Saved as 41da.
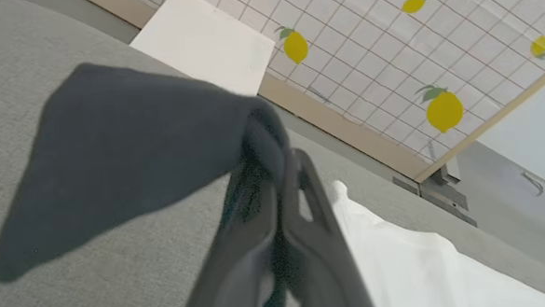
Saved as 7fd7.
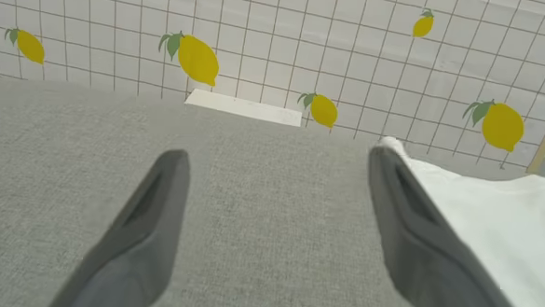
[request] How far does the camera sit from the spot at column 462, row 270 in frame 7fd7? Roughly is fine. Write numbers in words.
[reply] Seventy-seven millimetres
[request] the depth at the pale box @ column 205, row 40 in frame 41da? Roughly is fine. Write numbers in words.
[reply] Eight hundred two millimetres
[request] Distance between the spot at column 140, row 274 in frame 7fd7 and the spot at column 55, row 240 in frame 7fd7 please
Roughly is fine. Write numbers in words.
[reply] One hundred fifty-nine millimetres
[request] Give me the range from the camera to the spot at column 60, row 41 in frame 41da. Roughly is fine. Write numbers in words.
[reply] Three hundred sixty-nine millimetres
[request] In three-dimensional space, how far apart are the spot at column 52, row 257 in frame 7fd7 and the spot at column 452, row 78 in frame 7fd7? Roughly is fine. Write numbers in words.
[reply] Seven hundred seventy-three millimetres
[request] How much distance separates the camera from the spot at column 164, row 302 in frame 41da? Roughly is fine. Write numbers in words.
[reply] Two hundred seventy-seven millimetres
